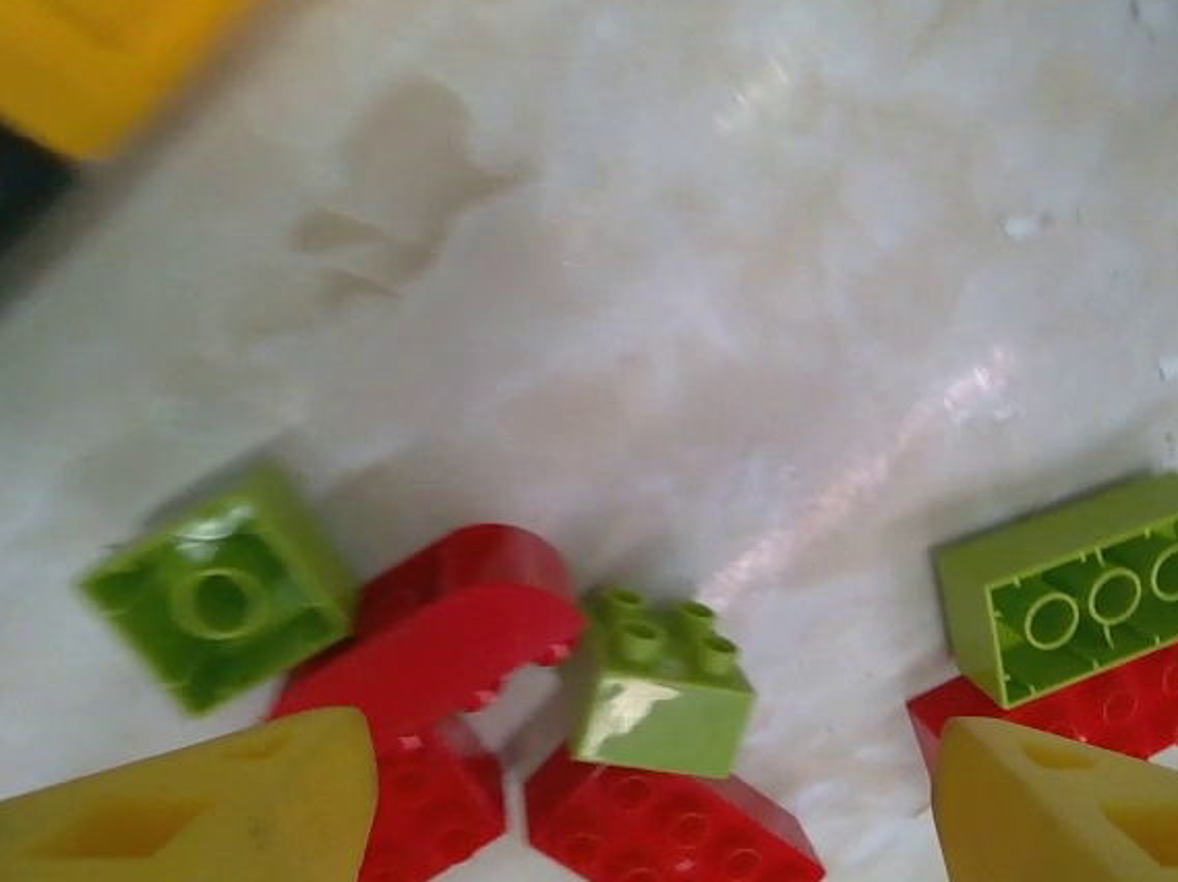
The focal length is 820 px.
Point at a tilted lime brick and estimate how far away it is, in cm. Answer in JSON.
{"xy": [659, 680], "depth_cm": 14.9}
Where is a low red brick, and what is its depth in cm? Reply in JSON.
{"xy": [1077, 711], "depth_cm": 18.7}
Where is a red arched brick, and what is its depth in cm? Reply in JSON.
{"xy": [446, 622], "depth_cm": 13.8}
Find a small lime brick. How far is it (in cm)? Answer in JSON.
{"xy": [214, 586], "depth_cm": 14.0}
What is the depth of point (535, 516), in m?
0.169
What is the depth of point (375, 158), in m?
0.147
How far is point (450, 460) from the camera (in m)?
0.163
